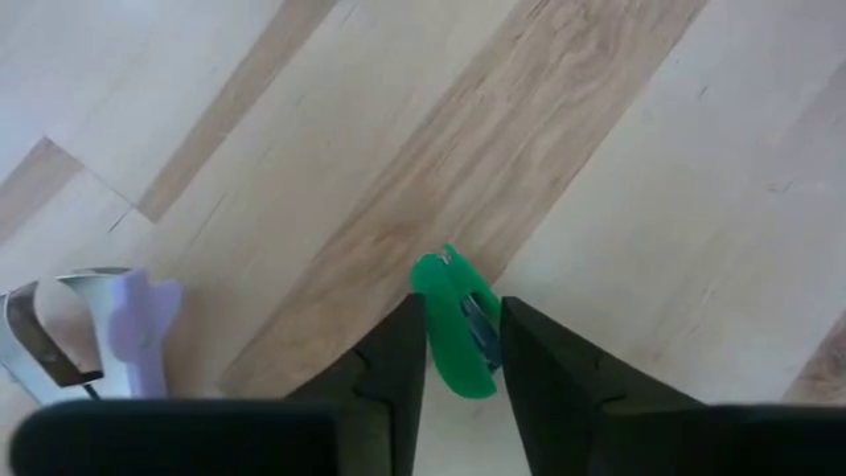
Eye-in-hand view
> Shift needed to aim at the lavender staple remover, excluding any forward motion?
9.0cm to the left, 0.1cm down.
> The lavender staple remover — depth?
10.5cm.
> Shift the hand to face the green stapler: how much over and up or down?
0.3cm to the left, 0.4cm down.
